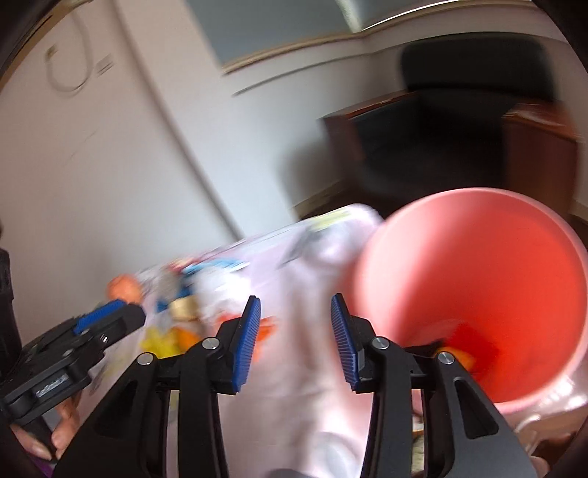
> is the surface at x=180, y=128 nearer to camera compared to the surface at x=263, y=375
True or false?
False.
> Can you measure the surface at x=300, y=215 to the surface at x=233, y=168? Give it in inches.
21.6
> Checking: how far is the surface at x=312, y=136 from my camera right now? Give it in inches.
47.3
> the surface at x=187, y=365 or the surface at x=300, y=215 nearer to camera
surface at x=187, y=365
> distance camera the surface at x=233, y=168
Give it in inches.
35.6
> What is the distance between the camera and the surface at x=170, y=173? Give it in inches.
35.6
